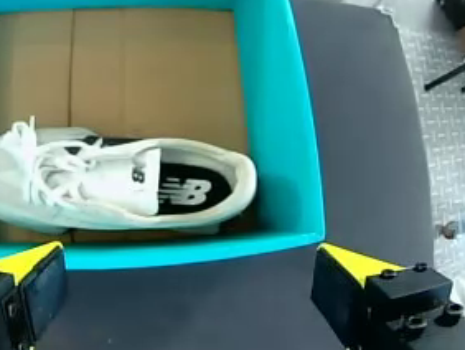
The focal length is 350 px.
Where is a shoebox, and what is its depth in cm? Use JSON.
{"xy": [137, 35], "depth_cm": 42.0}
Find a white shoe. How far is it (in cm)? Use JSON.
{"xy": [48, 179], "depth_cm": 28.0}
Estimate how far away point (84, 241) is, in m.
0.35
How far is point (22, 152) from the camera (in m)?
0.28
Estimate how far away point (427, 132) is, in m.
1.44
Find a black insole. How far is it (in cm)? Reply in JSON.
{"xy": [192, 189], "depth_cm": 34.1}
